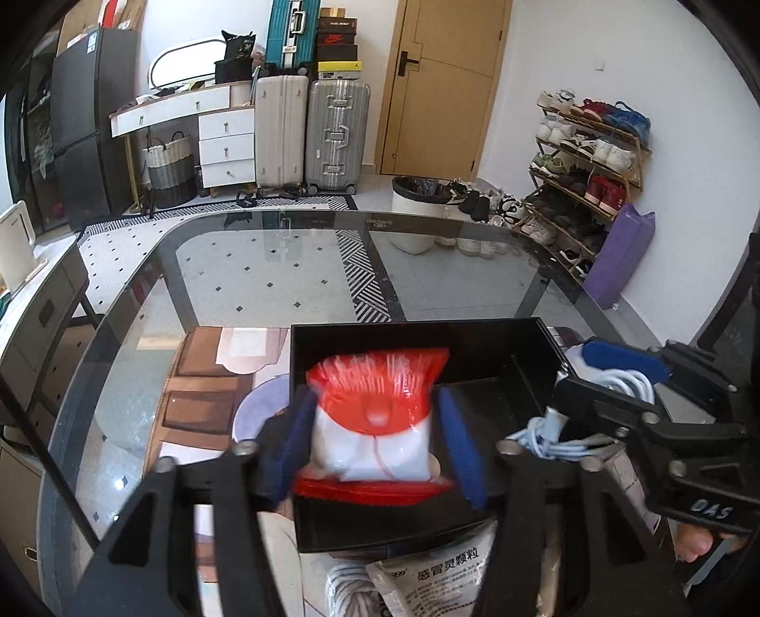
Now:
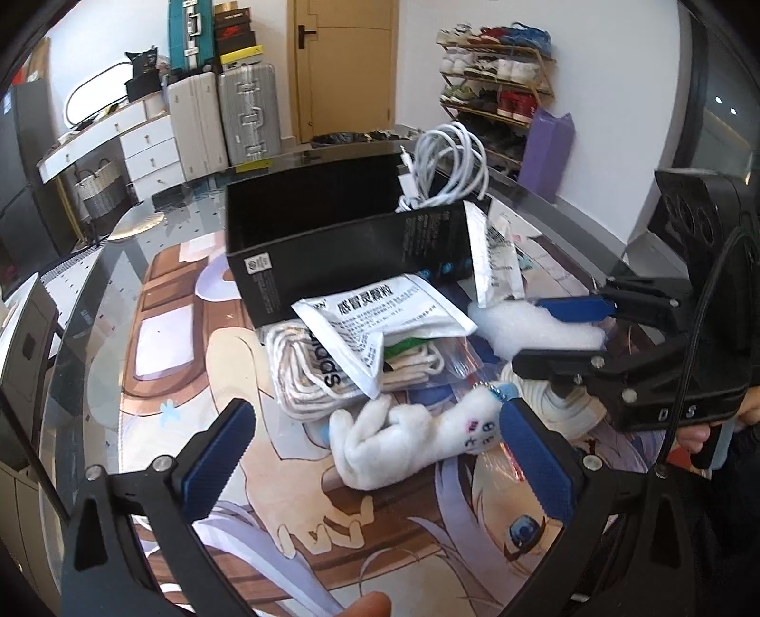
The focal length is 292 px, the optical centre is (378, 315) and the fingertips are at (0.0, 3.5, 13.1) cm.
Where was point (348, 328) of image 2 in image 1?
[422, 595]
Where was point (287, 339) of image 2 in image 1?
[353, 593]
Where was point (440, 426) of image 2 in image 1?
out of view
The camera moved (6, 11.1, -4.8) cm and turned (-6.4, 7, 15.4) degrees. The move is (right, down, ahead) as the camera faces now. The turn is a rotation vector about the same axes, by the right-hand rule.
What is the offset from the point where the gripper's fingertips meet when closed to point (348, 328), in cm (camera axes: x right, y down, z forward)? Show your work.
Match in image 1: (422, 595)
Lens distortion: too large to triangulate
Estimated depth ≈ 15.9 cm
Right of the camera = (x - centre x) · depth / focal length = (348 - 378) · 15.9 / 292 = -1.6 cm
Down from the camera = (y - centre y) · depth / focal length = (328 - 315) · 15.9 / 292 = 0.7 cm
Offset = (right, down, depth) - fingertips = (-1.6, 0.7, 15.9) - (0.0, 3.5, 13.1) = (-1.6, -2.8, 2.8) cm
Between the fingers? no
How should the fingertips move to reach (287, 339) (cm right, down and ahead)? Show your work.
Match in image 1: (353, 593)
Lens distortion: too large to triangulate
Estimated depth ≈ 15.5 cm
Right of the camera ≈ -5.0 cm
Down from the camera ≈ 1.3 cm
Offset = (right, down, depth) - fingertips = (-5.0, 1.3, 15.5) - (0.0, 3.5, 13.1) = (-5.0, -2.2, 2.4) cm
Between the fingers? no
